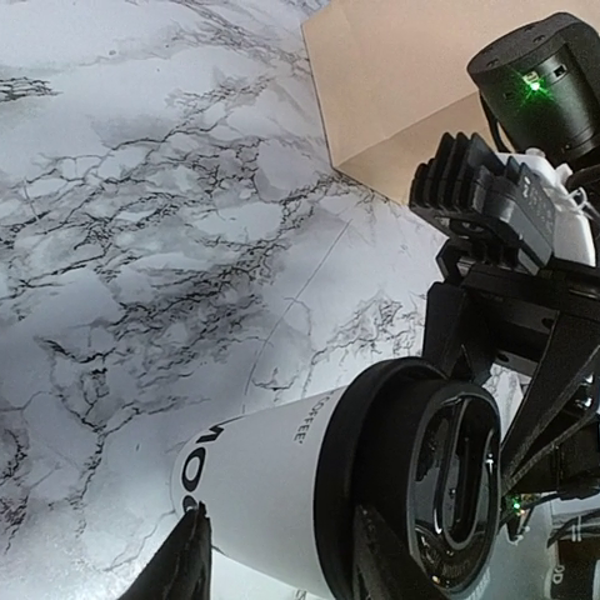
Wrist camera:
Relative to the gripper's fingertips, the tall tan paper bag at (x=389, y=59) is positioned 0.09 meters to the right, 0.15 meters up and 0.31 meters forward.
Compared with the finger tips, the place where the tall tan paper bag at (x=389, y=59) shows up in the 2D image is higher.
